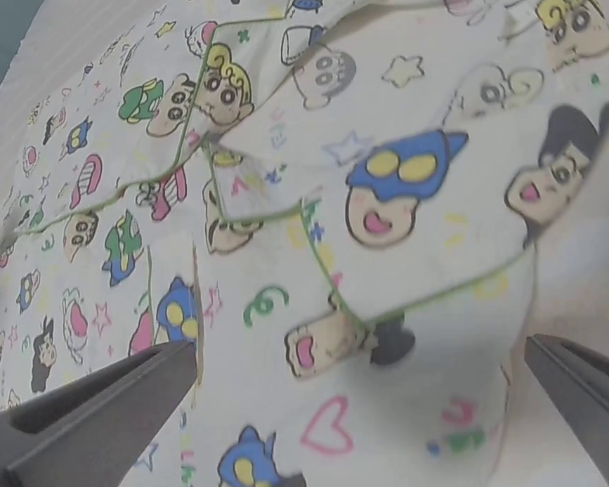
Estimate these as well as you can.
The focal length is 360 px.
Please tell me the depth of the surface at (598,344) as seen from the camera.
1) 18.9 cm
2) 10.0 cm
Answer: 2)
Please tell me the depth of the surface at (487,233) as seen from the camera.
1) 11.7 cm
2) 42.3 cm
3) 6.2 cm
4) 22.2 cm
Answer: 1)
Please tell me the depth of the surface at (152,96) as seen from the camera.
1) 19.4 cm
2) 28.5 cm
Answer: 2)
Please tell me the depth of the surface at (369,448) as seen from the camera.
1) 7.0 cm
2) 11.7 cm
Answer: 2)
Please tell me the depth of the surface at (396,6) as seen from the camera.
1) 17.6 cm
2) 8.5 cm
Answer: 1)
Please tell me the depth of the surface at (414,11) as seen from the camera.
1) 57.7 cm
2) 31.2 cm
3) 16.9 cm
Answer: 3)
